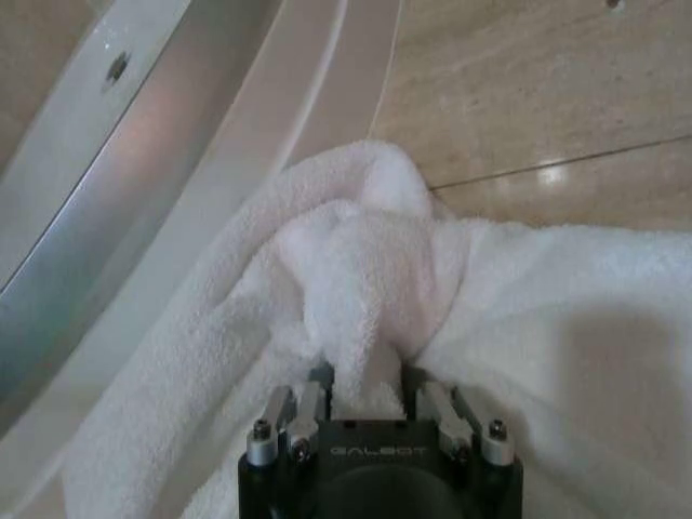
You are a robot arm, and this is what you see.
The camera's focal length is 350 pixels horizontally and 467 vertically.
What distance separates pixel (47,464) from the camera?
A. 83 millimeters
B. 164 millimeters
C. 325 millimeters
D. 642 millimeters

C.

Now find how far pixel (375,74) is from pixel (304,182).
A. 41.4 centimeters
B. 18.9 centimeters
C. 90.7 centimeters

B.

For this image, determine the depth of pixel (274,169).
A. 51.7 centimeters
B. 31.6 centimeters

B.

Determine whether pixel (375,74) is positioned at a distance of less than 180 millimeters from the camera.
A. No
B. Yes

A.

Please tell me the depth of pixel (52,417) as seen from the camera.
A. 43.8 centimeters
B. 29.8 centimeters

B.

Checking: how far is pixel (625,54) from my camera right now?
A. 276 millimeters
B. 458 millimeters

A.

